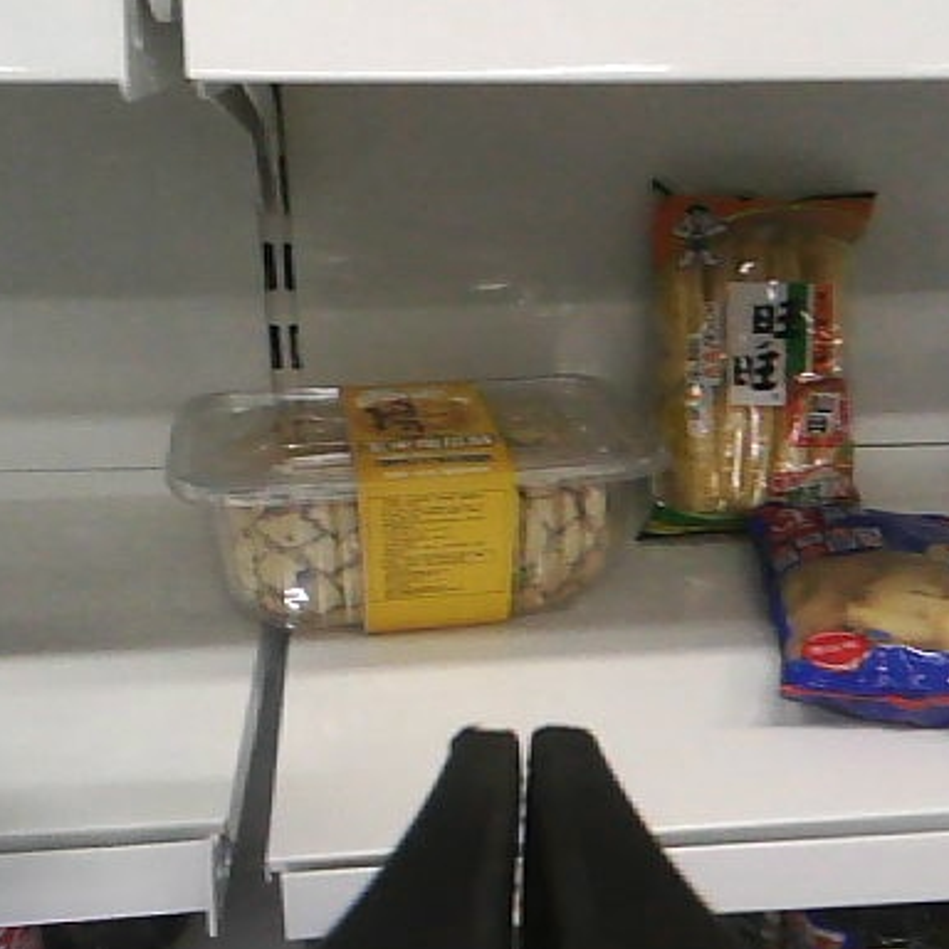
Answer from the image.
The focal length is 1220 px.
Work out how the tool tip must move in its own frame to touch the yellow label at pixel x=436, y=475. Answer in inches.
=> Left 1.4 inches, down 4.5 inches, forward 16.9 inches.
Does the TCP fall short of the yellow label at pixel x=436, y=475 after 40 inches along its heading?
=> No.
